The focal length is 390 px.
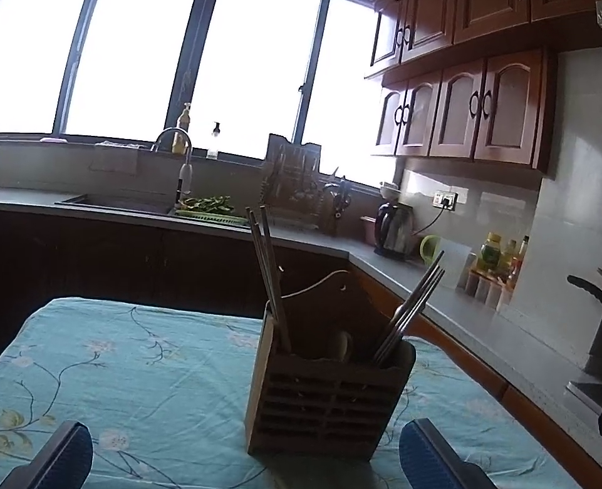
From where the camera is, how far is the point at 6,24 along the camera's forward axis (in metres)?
1.523

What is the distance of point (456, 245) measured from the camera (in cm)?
130.2

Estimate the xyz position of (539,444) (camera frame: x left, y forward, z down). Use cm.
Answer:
(-40.0, 47.4, 29.1)

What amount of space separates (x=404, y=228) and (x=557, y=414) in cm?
119.7

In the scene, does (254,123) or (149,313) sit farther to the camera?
(254,123)

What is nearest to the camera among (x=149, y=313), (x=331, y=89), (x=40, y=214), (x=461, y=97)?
(x=149, y=313)

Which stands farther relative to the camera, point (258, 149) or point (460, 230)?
point (258, 149)

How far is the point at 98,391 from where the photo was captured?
371mm

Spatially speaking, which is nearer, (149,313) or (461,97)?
(149,313)

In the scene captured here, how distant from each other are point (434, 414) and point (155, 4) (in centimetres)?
230.5

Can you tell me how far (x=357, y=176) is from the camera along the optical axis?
226.6cm

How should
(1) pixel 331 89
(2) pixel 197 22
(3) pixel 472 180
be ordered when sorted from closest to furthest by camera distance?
(3) pixel 472 180 → (2) pixel 197 22 → (1) pixel 331 89

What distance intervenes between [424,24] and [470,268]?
1.067 metres

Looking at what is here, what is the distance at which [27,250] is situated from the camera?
1184 mm

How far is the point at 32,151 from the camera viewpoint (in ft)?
5.295

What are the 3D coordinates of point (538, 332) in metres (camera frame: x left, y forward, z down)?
(-0.684, 0.928, 0.210)

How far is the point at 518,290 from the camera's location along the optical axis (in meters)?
1.045

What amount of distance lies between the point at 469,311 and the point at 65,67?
2235mm

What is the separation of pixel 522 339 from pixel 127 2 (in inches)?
94.63

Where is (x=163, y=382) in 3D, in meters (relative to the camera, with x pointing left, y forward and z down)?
(0.167, 0.427, 0.167)

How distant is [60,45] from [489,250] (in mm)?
2372

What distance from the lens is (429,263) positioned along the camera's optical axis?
1358 millimetres

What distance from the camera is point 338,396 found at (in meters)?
0.352
